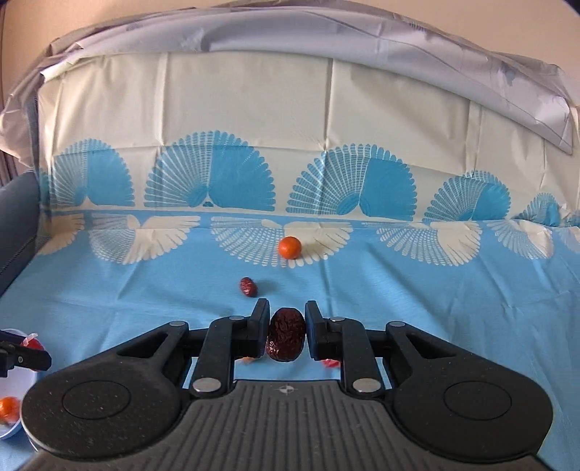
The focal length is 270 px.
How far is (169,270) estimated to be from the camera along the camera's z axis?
41.4 cm

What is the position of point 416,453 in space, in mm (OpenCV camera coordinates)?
(23, 38, 34)

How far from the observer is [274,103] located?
0.453 m

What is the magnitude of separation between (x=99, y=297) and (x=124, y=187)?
0.256 m

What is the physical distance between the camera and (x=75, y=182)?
47.4 cm

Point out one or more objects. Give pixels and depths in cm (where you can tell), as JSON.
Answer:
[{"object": "dark red date", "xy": [285, 339], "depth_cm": 12.1}, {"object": "bowl", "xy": [15, 380]}]

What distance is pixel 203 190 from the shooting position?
512mm

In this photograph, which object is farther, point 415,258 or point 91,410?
point 415,258

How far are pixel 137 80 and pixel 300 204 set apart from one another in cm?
43.0

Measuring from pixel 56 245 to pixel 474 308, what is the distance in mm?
837

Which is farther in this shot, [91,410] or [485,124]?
[485,124]

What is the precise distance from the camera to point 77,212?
0.500m

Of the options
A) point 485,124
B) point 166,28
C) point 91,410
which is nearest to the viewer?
point 91,410

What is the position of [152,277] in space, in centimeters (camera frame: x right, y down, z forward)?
(-22.0, 5.5, 39.9)

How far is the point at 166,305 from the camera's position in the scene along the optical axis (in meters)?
0.355

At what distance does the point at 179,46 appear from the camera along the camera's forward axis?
1.248 ft

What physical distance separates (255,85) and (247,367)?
0.458m

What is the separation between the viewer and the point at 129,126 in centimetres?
45.0
